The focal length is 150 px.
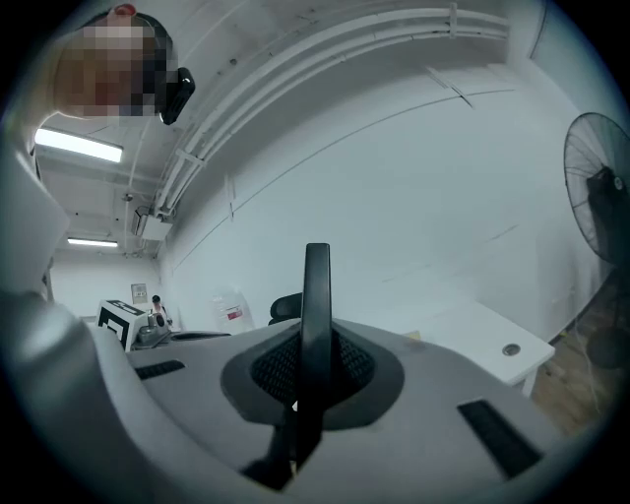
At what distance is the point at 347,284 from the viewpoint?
0.918m

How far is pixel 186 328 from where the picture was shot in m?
2.033

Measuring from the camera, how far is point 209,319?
5.276 feet

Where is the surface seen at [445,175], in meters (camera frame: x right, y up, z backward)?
(0.774, 0.435, -0.673)

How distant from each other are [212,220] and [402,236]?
1.973 m

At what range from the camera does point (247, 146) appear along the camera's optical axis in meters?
1.461

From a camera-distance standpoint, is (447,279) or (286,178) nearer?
(447,279)

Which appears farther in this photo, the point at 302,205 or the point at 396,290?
the point at 302,205

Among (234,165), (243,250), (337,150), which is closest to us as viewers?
(337,150)

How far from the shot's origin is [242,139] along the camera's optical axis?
5.011 feet

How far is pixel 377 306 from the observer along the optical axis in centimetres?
83.2

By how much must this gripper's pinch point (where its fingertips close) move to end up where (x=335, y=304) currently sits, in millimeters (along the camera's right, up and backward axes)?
(132, -324, -845)

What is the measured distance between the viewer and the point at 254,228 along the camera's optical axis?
50.09 inches

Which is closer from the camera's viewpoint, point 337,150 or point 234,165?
point 337,150

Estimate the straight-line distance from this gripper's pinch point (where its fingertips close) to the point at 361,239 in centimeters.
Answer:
84.1

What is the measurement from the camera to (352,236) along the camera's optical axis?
0.915 meters

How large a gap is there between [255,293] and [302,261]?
576 mm

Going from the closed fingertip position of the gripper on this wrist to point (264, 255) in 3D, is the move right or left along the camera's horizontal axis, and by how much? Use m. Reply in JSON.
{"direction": "left", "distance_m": 0.430}

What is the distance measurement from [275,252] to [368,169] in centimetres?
91.1

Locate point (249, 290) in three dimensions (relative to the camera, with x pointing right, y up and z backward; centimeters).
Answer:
(-61.4, -39.3, -127.2)

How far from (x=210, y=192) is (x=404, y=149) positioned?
2.215 metres

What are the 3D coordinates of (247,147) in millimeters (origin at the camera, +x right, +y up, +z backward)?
(-805, 1184, -1455)

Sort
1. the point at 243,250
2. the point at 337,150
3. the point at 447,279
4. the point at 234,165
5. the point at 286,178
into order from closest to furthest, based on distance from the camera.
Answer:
the point at 447,279
the point at 337,150
the point at 286,178
the point at 243,250
the point at 234,165

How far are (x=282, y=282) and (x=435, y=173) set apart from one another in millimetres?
1286

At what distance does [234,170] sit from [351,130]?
135.2 centimetres

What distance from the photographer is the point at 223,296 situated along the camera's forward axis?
1.145m

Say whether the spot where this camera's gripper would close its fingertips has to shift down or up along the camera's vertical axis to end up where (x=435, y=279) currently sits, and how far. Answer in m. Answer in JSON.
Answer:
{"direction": "down", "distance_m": 0.120}
